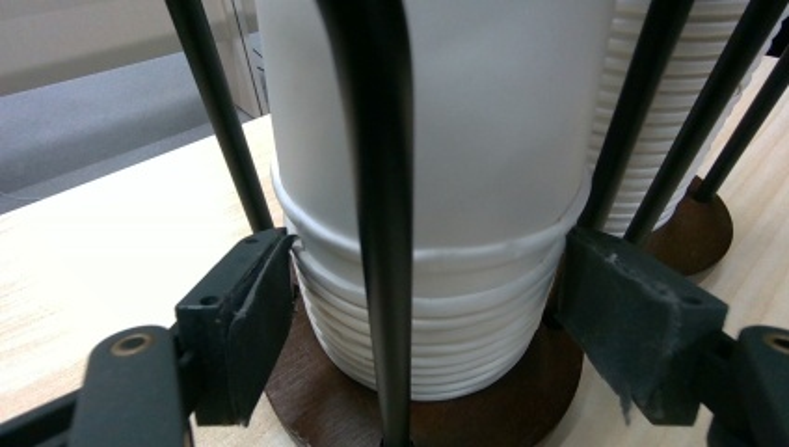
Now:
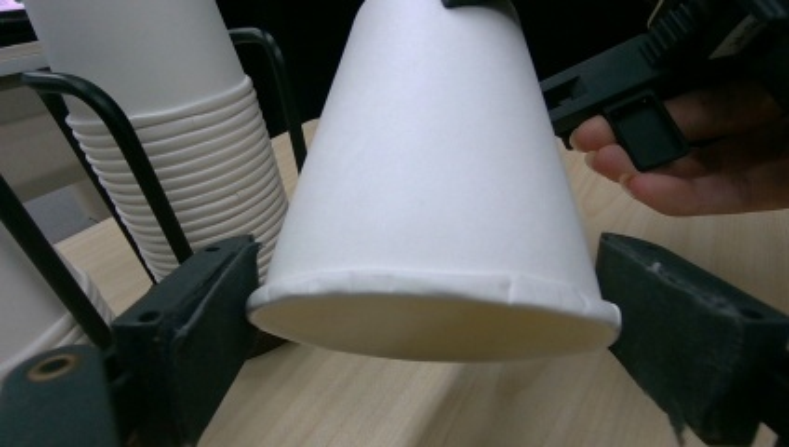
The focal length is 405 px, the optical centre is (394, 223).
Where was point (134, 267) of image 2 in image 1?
hidden
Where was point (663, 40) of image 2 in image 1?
moved
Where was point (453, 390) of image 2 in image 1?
out of view
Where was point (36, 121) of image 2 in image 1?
out of view
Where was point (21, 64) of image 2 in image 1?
out of view
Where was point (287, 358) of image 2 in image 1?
hidden
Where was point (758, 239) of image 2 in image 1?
out of view
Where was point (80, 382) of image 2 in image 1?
on the gripper
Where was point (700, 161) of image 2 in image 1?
out of view
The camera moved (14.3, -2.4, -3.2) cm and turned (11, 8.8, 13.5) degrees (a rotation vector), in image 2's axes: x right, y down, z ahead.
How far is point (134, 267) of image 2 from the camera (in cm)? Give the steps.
In image 1: hidden, so can't triangulate
Depth ≈ 27.2 cm
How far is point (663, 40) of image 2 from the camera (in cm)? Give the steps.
In image 1: it moved, so can't triangulate
Depth ≈ 14.2 cm
